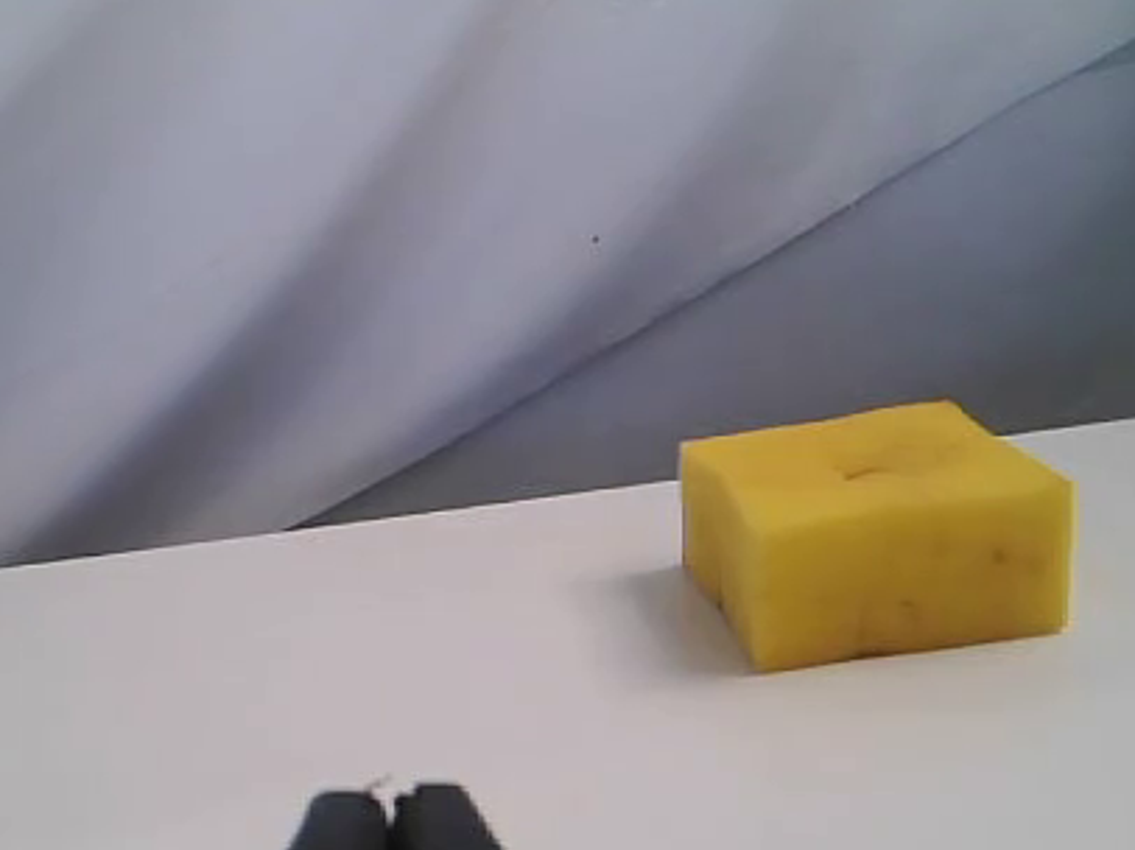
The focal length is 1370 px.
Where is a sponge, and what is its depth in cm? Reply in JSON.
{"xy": [879, 532], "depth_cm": 46.5}
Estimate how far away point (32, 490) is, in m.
0.880
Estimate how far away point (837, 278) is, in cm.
89.2
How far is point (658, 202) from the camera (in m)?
0.847
